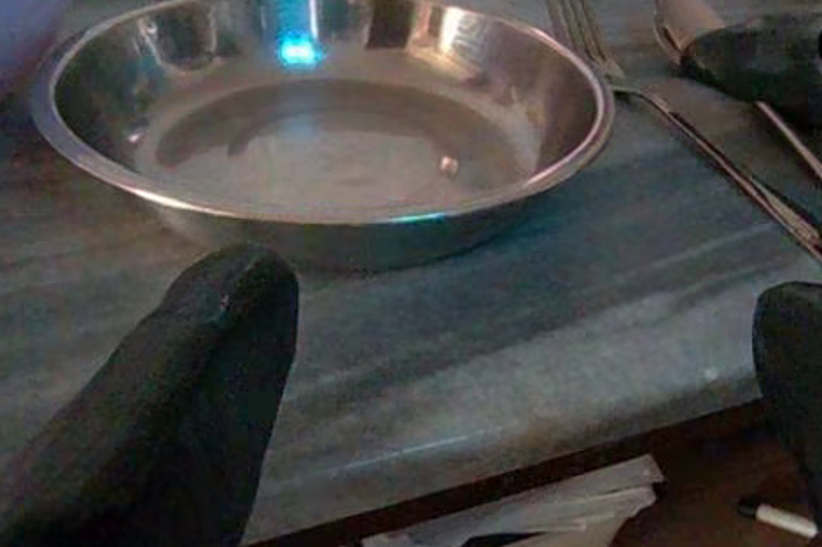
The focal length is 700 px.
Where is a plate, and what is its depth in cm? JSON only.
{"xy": [324, 114], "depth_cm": 23.4}
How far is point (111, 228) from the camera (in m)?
0.179
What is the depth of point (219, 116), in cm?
22.3
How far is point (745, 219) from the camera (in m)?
0.216
